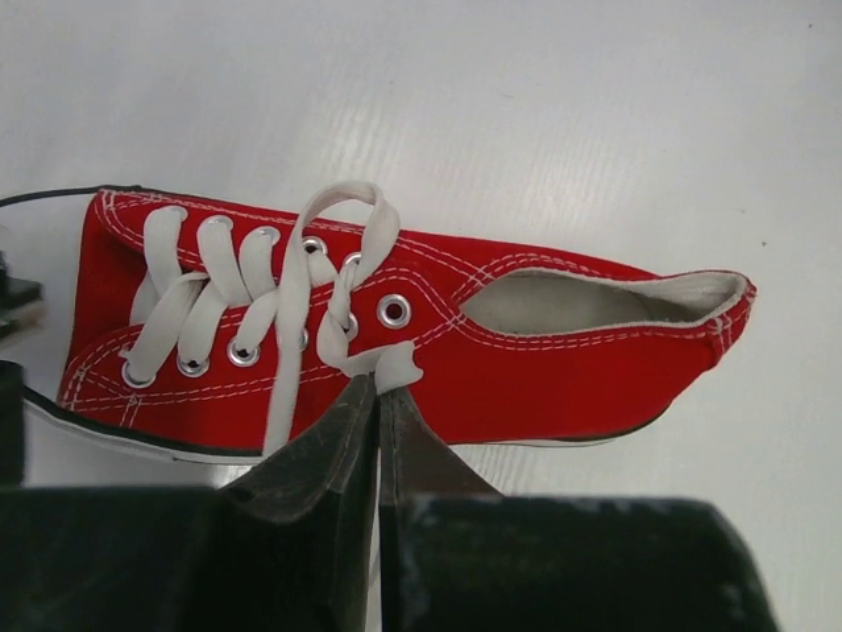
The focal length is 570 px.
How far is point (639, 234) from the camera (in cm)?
24.3
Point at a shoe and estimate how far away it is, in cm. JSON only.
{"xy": [559, 342], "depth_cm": 16.8}
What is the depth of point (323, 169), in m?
0.233
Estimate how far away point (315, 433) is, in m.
0.102
